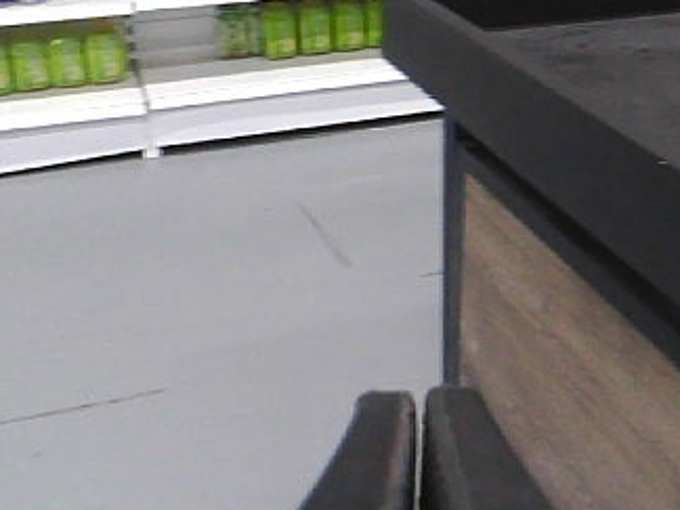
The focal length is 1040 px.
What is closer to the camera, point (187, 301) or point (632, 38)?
point (632, 38)

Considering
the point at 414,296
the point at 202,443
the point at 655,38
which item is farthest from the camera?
the point at 414,296

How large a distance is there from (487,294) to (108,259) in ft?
4.12

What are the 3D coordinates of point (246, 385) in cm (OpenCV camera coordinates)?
(-16.3, 22.7, 184.2)

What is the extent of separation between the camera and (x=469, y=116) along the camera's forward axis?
106.5 centimetres

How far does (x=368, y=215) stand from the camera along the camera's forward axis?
8.074 feet

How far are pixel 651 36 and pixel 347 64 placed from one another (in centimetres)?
184.7

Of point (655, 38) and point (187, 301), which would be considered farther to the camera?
point (187, 301)

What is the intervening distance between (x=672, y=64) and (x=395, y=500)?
114.9 cm

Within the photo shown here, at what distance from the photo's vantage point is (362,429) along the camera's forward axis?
106mm

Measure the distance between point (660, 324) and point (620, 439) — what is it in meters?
0.17

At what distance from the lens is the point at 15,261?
234.1cm

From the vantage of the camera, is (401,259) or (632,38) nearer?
(632,38)

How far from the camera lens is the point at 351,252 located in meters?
2.29

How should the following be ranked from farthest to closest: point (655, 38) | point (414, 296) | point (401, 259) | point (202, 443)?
1. point (401, 259)
2. point (414, 296)
3. point (202, 443)
4. point (655, 38)

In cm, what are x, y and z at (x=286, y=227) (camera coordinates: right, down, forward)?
(-12.5, -6.3, 242.4)

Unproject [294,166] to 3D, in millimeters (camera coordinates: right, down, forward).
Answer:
(-122, -235, 2773)

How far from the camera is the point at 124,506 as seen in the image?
1.57m

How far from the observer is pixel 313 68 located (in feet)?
9.92

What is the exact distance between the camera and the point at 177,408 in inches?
70.70

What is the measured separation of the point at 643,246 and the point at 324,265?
4.910 feet

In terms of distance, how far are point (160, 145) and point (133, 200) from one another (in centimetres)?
29.7

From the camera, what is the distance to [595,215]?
83.2 centimetres
